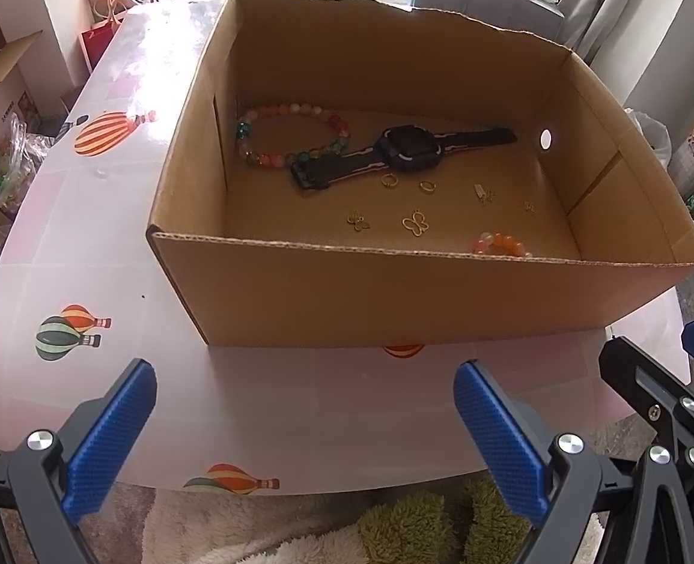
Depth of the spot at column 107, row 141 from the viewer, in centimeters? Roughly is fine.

I'd say 25 centimeters.

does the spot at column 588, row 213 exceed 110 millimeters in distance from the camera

Yes

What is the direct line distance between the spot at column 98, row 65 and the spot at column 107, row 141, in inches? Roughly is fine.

It comes to 6 inches.

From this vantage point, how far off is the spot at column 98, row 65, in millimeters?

The camera is 301 millimeters from the spot at column 98, row 65.

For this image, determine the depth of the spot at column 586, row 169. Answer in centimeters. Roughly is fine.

Roughly 25 centimeters from the viewpoint.

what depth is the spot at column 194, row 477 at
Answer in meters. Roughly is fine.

Looks like 0.16 meters.

